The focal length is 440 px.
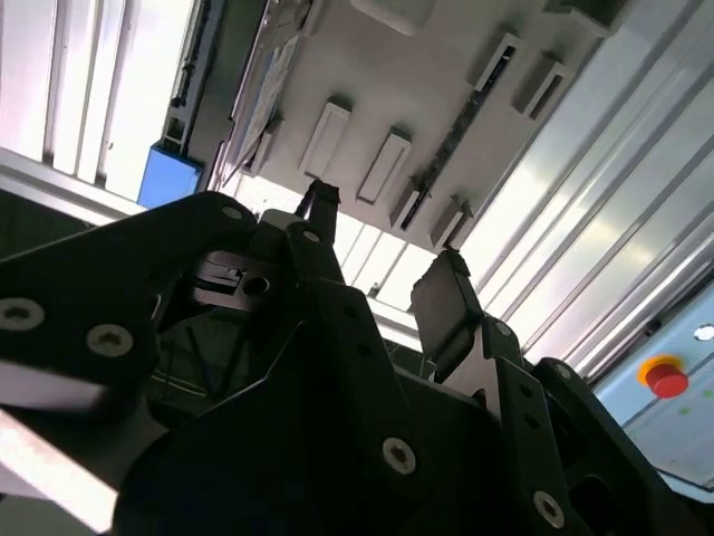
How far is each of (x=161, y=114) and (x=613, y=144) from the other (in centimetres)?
32.8

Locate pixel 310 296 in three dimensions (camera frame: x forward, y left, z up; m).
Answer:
(0.089, 0.009, -0.006)

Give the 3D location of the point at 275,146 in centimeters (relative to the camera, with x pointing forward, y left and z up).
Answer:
(31.8, 5.7, 8.5)

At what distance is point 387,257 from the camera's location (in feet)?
1.230

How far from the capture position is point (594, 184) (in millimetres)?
335

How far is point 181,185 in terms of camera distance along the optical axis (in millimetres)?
175

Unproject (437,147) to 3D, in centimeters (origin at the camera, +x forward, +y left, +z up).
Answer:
(31.6, -5.9, 8.4)

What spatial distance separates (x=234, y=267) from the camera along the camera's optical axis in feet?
0.327

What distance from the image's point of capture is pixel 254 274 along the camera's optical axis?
0.334 ft

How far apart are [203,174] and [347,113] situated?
0.147 metres

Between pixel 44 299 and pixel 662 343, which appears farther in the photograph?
pixel 662 343

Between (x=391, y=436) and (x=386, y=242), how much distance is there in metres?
0.306

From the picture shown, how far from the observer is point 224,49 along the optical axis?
152mm

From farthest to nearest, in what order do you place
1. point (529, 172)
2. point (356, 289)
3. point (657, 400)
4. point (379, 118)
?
point (657, 400) → point (529, 172) → point (379, 118) → point (356, 289)

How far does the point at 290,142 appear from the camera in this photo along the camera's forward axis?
0.315 meters

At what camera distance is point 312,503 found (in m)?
0.061

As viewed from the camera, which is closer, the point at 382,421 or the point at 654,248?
the point at 382,421

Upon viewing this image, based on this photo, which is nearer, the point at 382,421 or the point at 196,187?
the point at 382,421

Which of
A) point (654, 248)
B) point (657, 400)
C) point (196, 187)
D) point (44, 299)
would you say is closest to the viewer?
point (44, 299)

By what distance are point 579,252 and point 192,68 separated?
32.7cm

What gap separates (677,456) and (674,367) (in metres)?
0.145

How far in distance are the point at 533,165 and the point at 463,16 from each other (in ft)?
0.389

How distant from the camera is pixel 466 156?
319 mm
